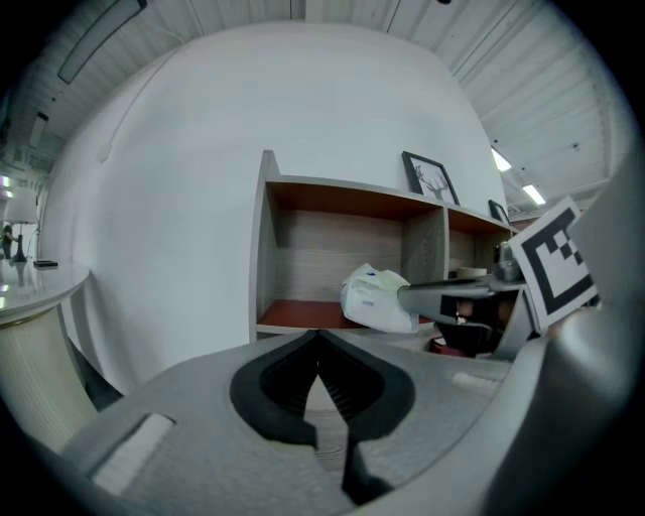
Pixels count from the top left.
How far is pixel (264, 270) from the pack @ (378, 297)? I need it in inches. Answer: It comes to 6.7 inches.
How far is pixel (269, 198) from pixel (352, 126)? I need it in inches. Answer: It comes to 13.4 inches.
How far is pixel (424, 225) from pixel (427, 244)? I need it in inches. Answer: It comes to 1.6 inches.
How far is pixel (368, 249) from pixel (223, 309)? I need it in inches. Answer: It comes to 14.5 inches.
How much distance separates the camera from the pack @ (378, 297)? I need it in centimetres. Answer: Estimated at 17.2 centimetres.
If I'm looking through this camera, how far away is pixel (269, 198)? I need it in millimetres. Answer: 226 millimetres.
